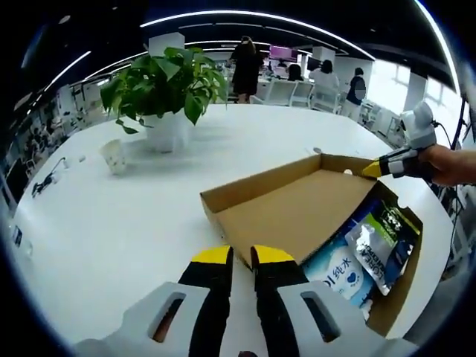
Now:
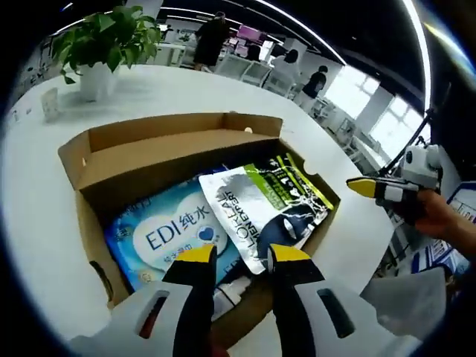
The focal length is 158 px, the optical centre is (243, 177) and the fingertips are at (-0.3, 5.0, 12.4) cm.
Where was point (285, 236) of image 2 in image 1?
[397, 264]
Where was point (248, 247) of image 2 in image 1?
[379, 279]
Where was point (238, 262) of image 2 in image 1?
[370, 290]
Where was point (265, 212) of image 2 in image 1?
[386, 250]
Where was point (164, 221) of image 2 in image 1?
[322, 277]
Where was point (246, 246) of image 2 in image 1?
[378, 278]
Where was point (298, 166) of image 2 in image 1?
[394, 203]
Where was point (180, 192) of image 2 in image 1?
[328, 250]
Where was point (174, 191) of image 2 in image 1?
[324, 251]
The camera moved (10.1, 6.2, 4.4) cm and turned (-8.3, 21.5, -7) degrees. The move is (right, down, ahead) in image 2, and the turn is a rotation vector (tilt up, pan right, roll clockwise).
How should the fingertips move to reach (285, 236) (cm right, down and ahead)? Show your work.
Same point in image 1: (397, 264)
Lens distortion: too large to triangulate
Depth by eye ~ 15.9 cm
Right of the camera ~ 4.6 cm
Down from the camera ~ 6.5 cm
From the fingertips = (right, down, depth) - fingertips = (4.6, 6.5, 15.9) - (-0.3, 5.0, 12.4) = (4.9, 1.5, 3.5) cm
Would the fingertips close on that exact spot? no
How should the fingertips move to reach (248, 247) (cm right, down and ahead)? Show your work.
Same point in image 1: (379, 279)
Lens distortion: too large to triangulate
Depth by eye ~ 14.0 cm
Right of the camera ~ 0.4 cm
Down from the camera ~ 6.7 cm
From the fingertips = (right, down, depth) - fingertips = (0.4, 6.7, 14.0) - (-0.3, 5.0, 12.4) = (0.7, 1.7, 1.6) cm
Would the fingertips close on that exact spot? no
